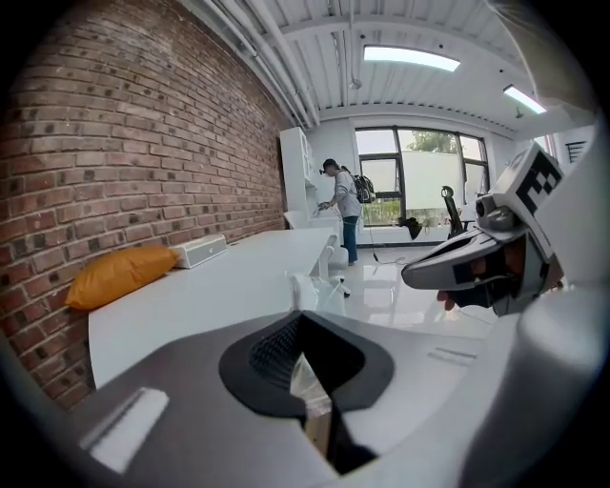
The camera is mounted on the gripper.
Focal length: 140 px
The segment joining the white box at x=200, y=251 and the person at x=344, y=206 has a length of 1.72 m.
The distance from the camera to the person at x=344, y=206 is 1.84 m.
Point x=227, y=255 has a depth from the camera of 0.58 m.
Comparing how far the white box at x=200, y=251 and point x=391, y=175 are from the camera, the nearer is the white box at x=200, y=251.
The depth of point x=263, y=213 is 1.31 m.
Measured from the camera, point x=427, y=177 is 2.46 m away.
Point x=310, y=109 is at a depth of 1.80 m.
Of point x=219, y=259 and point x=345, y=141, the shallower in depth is point x=219, y=259.
